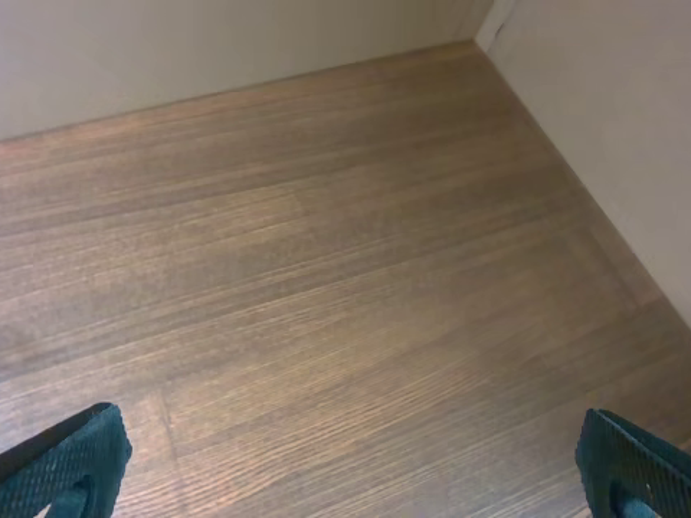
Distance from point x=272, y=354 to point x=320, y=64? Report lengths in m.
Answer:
Going straight from point x=320, y=64 to point x=272, y=354 covers 0.341 meters.
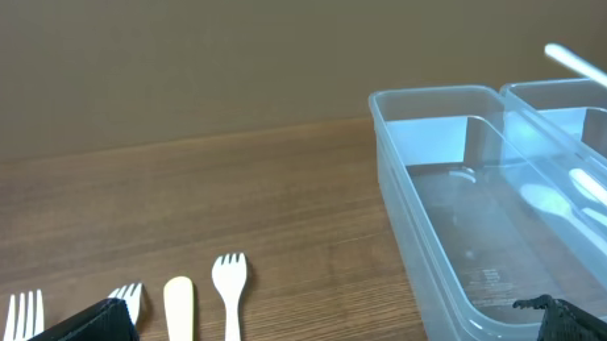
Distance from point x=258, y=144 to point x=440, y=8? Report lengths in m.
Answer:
Going straight from point x=440, y=8 to point x=258, y=144 covers 0.313 meters.
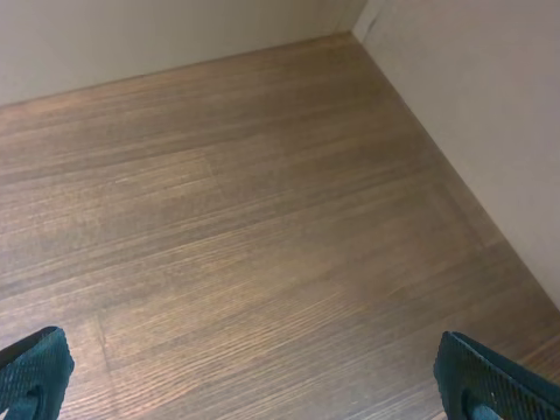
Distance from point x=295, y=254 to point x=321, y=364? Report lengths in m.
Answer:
Going straight from point x=321, y=364 to point x=295, y=254 covers 0.117 meters.
